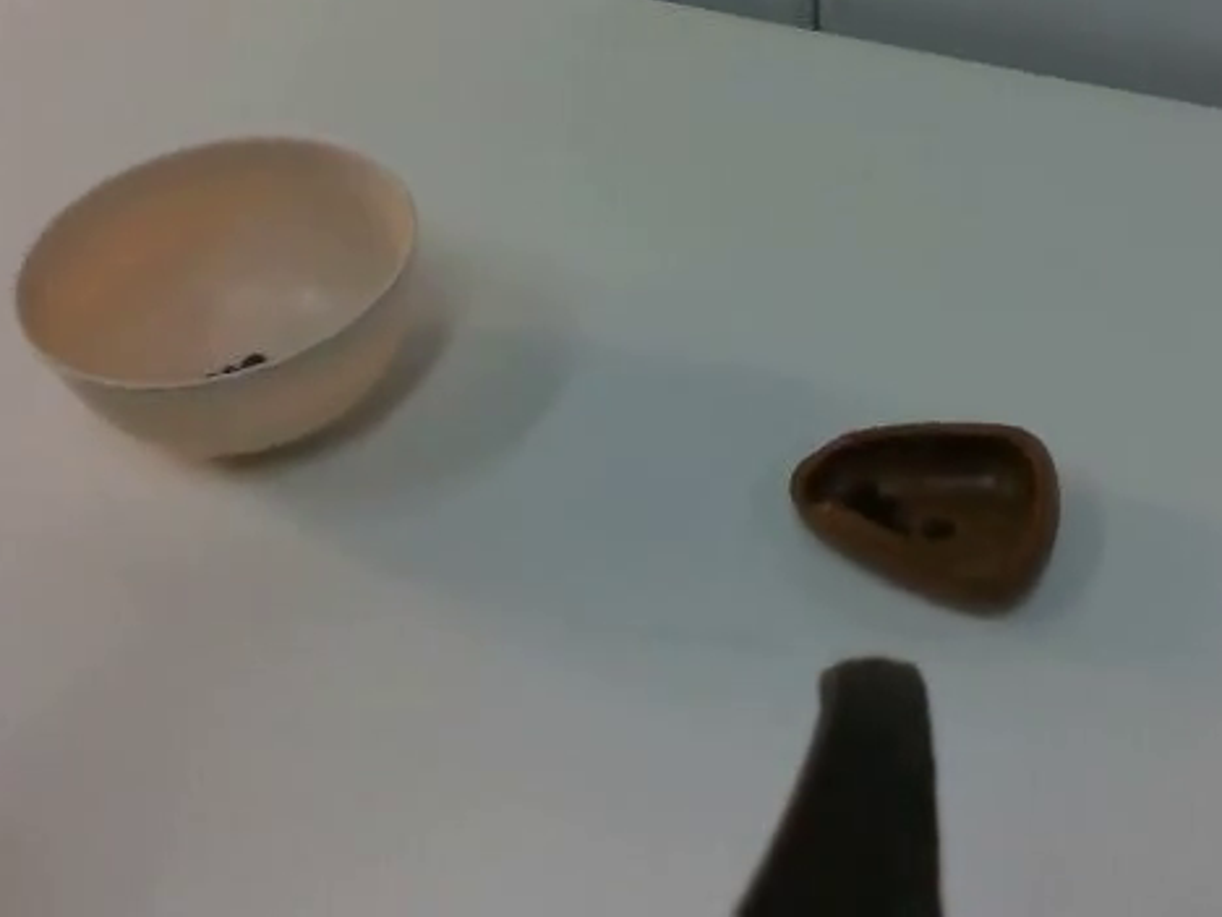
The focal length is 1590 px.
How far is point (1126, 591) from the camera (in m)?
0.546
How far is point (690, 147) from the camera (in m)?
0.751
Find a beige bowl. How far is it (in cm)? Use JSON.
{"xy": [218, 257], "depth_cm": 65.5}
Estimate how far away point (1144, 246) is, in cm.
68.7
